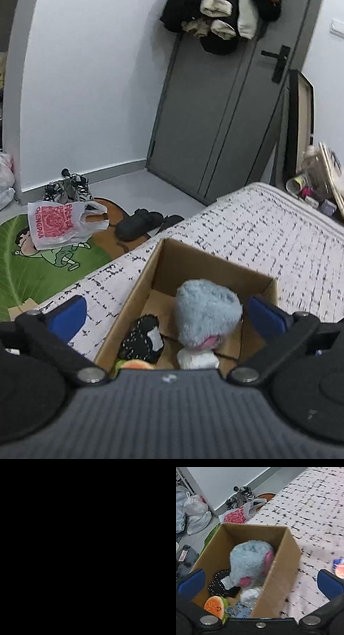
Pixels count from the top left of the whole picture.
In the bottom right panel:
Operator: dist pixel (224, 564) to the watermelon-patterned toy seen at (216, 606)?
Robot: approx. 10.1 cm
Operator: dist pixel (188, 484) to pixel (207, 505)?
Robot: approx. 29.9 cm
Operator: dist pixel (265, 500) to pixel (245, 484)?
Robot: approx. 33.7 cm
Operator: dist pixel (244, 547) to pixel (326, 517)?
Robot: approx. 20.5 cm
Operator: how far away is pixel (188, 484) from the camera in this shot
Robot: approx. 138.2 cm
